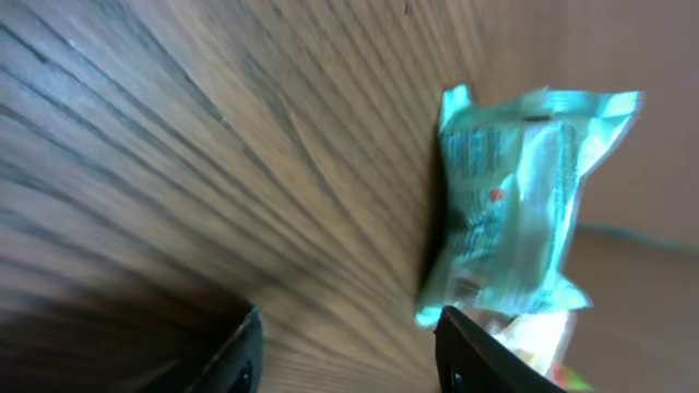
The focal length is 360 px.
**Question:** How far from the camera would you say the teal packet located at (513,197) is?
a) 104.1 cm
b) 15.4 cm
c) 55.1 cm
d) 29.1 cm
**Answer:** b

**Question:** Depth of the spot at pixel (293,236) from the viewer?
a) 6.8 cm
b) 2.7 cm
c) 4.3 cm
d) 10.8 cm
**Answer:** d

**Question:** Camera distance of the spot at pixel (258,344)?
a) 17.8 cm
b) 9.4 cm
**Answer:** b

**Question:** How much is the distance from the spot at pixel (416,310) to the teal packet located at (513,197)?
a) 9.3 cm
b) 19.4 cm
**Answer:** a

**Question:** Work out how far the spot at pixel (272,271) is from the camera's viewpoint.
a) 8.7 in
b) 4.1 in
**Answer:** b

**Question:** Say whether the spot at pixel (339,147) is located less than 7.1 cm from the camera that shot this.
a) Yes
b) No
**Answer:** b

